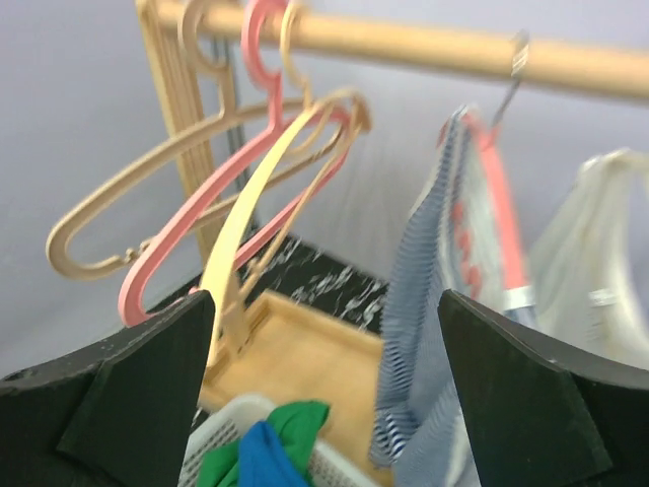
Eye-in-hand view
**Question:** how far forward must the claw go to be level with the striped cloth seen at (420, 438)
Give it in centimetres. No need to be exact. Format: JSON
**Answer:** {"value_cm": 2}

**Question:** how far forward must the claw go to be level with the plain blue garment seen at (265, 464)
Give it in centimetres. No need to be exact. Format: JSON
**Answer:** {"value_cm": 3}

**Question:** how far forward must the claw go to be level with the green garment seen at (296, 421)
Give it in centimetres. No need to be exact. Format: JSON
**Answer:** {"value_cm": 8}

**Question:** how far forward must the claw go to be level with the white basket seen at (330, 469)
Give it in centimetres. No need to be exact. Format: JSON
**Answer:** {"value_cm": 3}

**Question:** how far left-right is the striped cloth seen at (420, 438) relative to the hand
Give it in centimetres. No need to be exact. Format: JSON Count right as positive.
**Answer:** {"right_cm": 9}

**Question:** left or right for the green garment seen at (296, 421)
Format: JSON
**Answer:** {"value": "left"}

